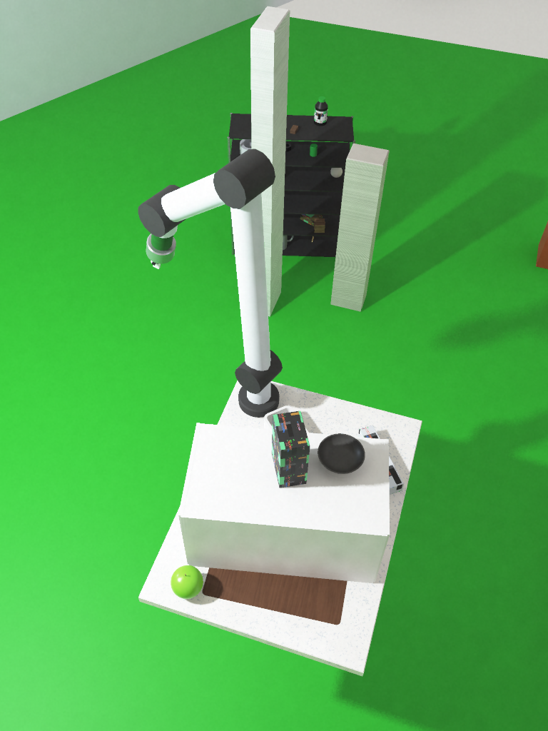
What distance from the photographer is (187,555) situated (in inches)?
70.20

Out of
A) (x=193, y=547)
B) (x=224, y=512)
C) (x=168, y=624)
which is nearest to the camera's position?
(x=224, y=512)

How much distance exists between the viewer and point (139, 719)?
2.26 meters

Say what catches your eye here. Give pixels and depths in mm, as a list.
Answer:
- box (290, 449): 1550 mm

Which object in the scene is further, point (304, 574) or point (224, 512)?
point (304, 574)

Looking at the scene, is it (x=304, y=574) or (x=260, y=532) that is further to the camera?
(x=304, y=574)

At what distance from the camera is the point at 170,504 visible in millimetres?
2752

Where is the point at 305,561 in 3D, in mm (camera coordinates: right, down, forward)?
(76, 480, 1739)

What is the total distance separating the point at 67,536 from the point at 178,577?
1.08m

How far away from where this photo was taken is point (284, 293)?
350.0cm

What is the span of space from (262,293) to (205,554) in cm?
66.5

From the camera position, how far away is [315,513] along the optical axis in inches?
64.20

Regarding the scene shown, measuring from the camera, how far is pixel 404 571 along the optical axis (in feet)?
8.50

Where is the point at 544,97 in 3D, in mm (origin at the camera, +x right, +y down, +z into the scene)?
(1793, -1779, 4715)

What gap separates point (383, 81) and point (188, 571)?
13.230 feet

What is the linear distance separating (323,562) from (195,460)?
0.40 m

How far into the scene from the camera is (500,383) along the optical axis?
3.16 metres

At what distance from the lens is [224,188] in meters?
1.55
